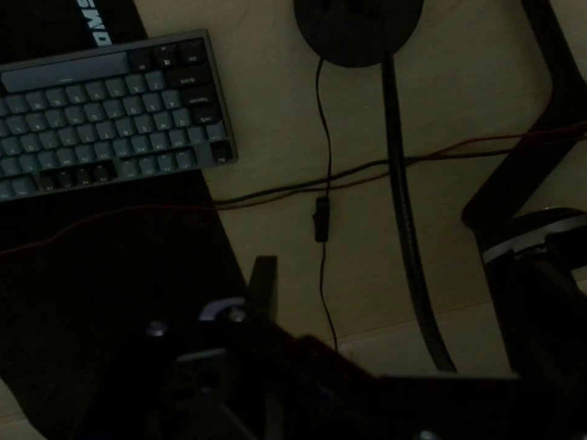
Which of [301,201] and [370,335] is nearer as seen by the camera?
[301,201]

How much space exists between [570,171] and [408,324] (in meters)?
0.305

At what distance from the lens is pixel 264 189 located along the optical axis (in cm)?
53.6

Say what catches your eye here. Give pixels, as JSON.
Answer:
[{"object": "slim cord", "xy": [328, 141]}]

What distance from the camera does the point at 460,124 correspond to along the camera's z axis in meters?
0.499

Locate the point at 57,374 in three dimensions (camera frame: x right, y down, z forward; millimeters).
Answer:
(-354, 233, 695)

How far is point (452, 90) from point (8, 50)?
17.43 inches

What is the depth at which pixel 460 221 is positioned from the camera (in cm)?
57.0

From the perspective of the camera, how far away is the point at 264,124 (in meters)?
0.492

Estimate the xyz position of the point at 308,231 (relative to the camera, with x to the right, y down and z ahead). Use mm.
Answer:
(20, 15, 571)

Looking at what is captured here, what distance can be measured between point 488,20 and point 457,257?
0.988 ft

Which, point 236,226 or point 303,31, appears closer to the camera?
point 303,31

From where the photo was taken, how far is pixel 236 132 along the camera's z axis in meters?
0.496

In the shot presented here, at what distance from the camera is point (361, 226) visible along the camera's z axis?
57.0cm

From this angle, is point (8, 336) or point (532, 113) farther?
point (8, 336)

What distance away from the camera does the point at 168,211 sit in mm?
546

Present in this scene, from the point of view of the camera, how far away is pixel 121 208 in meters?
0.539

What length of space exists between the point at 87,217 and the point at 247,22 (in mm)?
293
